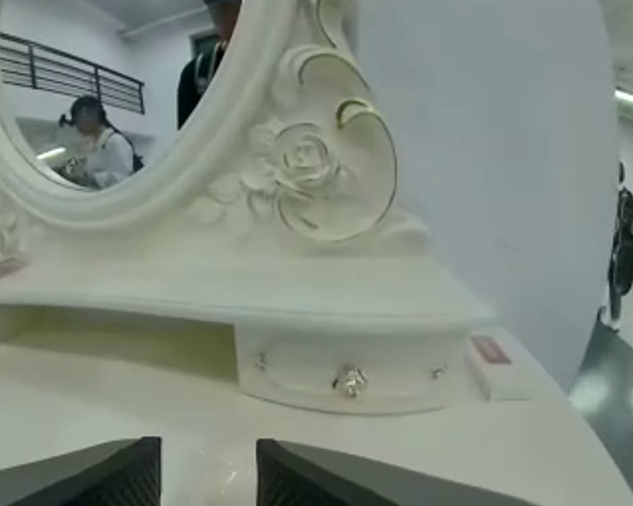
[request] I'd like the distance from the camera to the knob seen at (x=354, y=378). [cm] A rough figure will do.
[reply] 20
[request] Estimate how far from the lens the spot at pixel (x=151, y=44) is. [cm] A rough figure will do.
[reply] 306
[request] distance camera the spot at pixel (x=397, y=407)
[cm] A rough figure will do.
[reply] 21
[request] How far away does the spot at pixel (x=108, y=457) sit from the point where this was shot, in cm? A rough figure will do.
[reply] 6
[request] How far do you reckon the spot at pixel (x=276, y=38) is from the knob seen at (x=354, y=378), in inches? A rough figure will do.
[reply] 12
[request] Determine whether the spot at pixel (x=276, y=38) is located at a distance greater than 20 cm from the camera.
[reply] Yes
